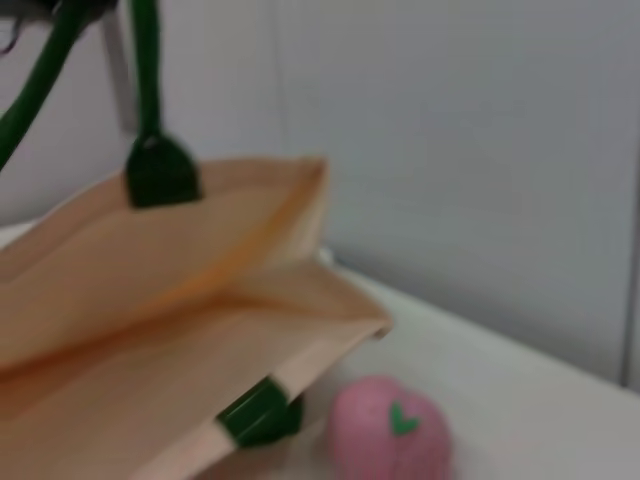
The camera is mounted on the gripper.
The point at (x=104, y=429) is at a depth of 356mm.
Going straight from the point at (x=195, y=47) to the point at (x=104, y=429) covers 541mm.
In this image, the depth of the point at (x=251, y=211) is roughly 372mm.
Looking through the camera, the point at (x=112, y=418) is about 362mm away.
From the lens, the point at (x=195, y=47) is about 764mm away.
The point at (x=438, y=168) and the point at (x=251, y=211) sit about 207mm from each other.
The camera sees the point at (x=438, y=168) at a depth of 516mm.
